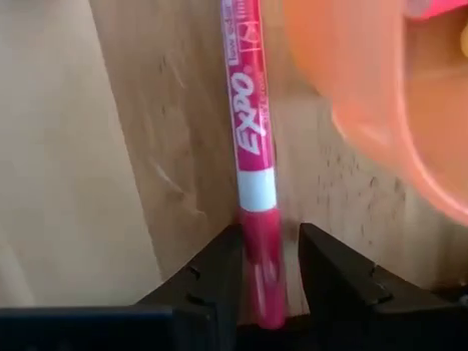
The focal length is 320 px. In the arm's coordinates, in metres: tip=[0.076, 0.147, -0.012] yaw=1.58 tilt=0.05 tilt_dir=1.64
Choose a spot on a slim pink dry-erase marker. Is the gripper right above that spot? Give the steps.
Slim pink dry-erase marker: at (271, 315)
Going straight down, the gripper lands at: (274, 235)
Error right in the picture ≈ -0.002 m
Error up in the picture ≈ -0.022 m
Picture right, in the arm's axes = (cos(yaw), sin(yaw)) = (cos(1.58), sin(1.58)) = (-0.009, 1.000)
Picture up, in the arm's axes = (-sin(yaw), cos(yaw)) = (-1.000, -0.009)
Move = error right * picture right + error up * picture up = -0.002 * (-0.009, 1.000) + (-0.022) * (-1.000, -0.009) = (0.022, -0.002) m
New position = tip + move = (0.076, 0.147) + (0.022, -0.002) = (0.098, 0.145) m
Length of the move = sqrt(0.022^2 + (-0.002)^2) = 0.022 m
Lined up (within 0.02 m)? 0.022 >= 0.02, so no
